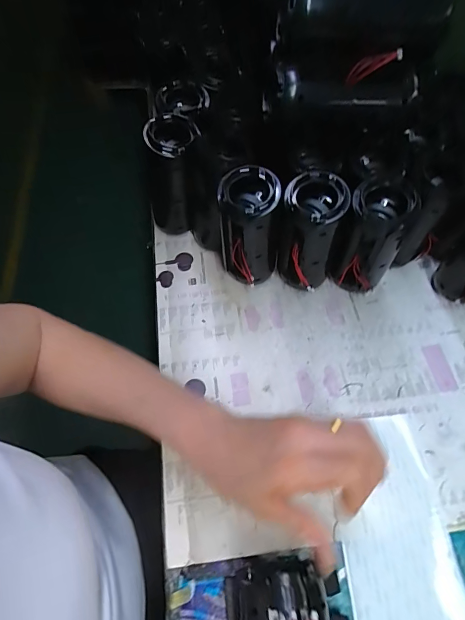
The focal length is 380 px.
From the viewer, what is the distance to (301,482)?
0.859ft

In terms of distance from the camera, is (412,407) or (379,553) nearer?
(379,553)

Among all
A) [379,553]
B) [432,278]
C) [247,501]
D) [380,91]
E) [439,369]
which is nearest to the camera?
[247,501]

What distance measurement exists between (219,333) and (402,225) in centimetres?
22.5

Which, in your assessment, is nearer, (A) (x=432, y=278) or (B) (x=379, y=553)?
(B) (x=379, y=553)

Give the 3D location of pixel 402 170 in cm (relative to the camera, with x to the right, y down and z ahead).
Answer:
(17.6, -14.4, 39.3)

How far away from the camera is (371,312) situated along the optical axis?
46.7 cm

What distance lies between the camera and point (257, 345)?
0.441 meters

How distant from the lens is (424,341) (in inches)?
17.52

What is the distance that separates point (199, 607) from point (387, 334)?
332 millimetres

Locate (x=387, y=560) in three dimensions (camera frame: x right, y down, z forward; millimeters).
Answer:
(136, 219, 333)

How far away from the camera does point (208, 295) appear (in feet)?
1.561

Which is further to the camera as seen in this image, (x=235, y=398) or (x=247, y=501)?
(x=235, y=398)

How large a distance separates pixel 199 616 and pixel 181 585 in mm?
27

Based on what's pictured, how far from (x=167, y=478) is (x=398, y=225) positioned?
0.328 metres

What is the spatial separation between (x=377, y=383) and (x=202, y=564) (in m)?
0.249

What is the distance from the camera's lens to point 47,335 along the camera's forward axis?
36.7cm

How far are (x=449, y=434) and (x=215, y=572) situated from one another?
264mm

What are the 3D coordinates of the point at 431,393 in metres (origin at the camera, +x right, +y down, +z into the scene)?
(0.216, 0.091, 0.413)

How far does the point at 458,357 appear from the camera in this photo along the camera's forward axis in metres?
0.432

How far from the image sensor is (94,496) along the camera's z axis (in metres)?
0.413

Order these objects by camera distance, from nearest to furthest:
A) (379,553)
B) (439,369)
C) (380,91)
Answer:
1. (379,553)
2. (380,91)
3. (439,369)

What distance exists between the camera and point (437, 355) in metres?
0.436
